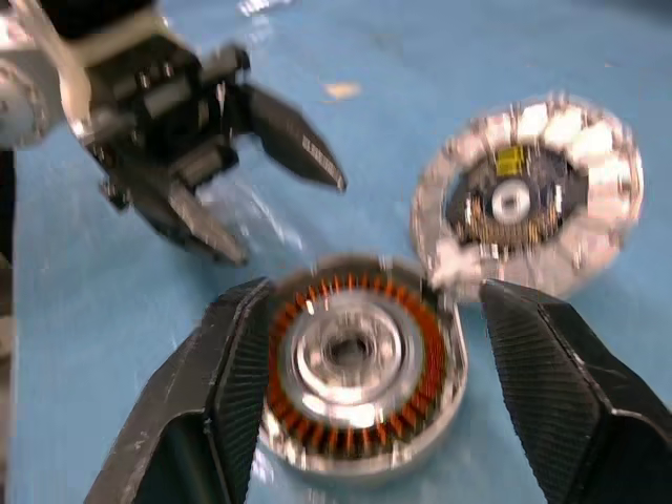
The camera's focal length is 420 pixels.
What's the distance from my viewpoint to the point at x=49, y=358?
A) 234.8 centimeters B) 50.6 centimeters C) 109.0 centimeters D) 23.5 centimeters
D

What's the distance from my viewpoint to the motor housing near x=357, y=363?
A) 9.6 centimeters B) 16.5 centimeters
B

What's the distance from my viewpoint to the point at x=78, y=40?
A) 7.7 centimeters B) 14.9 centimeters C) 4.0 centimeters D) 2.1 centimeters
B

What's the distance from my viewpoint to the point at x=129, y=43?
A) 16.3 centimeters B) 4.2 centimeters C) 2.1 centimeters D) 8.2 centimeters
A

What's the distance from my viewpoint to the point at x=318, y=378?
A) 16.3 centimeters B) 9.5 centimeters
A

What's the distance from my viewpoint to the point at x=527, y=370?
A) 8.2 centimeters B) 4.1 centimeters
A

